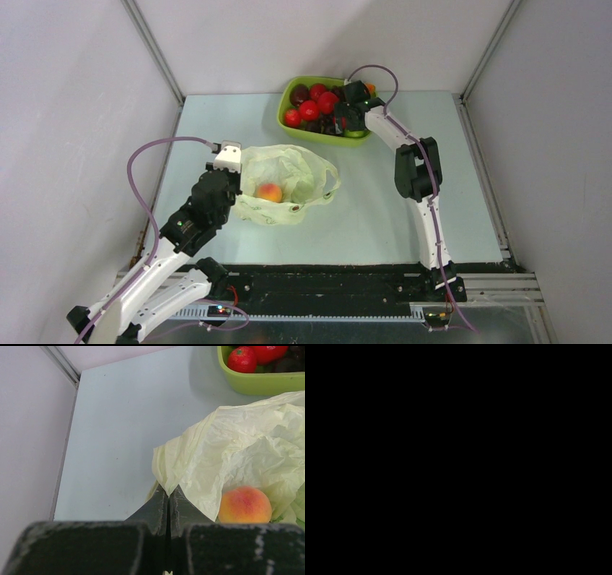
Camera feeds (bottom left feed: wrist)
The depth of the peach at (244, 505) is 0.281 m.
From the viewpoint of this photo, the spot at pixel (226, 503) is 0.297 m away.
From where the picture was taken, the spot at pixel (60, 365) is about 0.639 m away.
The camera sees the spot at pixel (153, 441) at a depth of 0.470 m.
The distance of the peach at (244, 505) from the spot at pixel (114, 507) is about 0.259 m.
The actual distance between the spot at pixel (153, 441) and the spot at pixel (261, 485) is close to 0.247 m.
